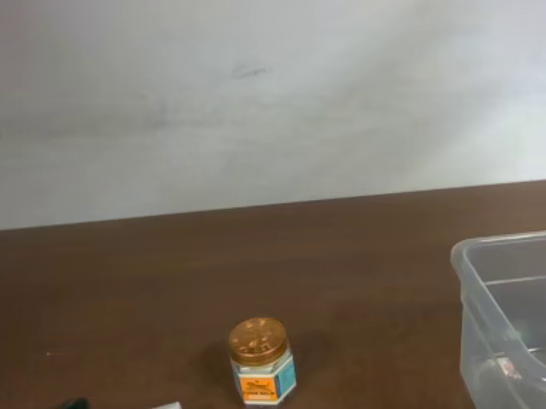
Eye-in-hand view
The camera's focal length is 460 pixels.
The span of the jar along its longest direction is 2 inches.
